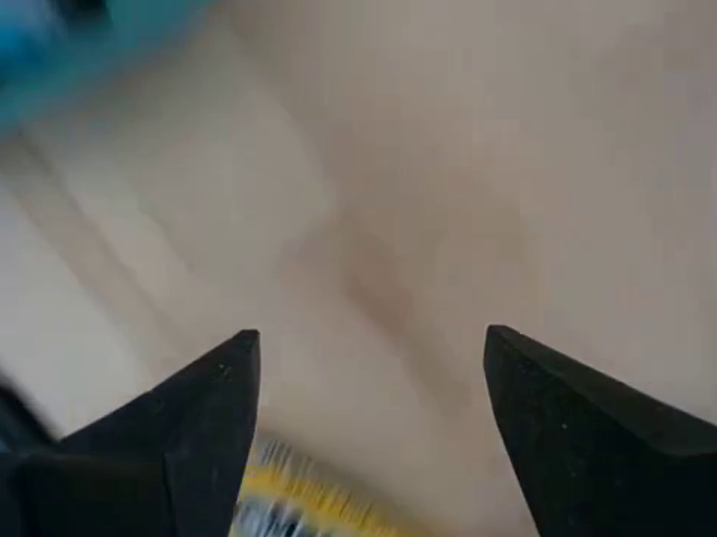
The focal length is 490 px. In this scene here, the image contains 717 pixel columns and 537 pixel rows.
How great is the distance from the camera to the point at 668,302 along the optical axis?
187 millimetres

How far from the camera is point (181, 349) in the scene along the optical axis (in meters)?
0.21

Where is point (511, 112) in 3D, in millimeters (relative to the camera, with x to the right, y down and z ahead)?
(54, -55, 175)

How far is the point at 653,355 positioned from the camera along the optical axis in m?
0.19

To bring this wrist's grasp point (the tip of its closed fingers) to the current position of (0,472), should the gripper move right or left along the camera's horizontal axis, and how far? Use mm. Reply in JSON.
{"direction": "left", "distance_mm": 31}

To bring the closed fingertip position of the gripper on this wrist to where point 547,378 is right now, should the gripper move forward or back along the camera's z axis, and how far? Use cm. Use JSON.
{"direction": "back", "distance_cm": 2.6}

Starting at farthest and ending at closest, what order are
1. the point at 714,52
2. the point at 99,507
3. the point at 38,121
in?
the point at 38,121, the point at 714,52, the point at 99,507

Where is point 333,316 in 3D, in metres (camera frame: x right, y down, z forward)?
(-0.010, 0.020, 0.201)

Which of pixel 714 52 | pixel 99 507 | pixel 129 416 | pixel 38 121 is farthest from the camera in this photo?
pixel 38 121

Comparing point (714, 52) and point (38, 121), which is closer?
point (714, 52)

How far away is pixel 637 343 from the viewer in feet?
0.63

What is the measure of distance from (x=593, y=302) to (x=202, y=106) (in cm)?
16.7

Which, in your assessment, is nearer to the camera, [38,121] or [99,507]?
[99,507]

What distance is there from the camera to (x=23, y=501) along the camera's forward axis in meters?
0.04

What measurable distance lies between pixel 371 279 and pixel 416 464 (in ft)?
0.28

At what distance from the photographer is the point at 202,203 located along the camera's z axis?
19.4 centimetres

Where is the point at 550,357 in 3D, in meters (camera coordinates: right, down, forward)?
(0.034, 0.016, 0.088)

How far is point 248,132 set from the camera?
0.18 m

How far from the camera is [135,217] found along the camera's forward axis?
199 millimetres

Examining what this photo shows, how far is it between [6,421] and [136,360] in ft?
0.27

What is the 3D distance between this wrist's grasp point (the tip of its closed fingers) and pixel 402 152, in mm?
95

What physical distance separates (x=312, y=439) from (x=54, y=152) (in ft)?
0.54

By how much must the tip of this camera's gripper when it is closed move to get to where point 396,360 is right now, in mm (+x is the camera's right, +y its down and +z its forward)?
(12, 20, 94)

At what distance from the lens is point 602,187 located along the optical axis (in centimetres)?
17.9

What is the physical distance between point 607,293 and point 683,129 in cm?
6.2

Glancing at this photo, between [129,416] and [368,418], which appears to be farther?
[368,418]

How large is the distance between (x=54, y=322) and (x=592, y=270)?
0.756ft
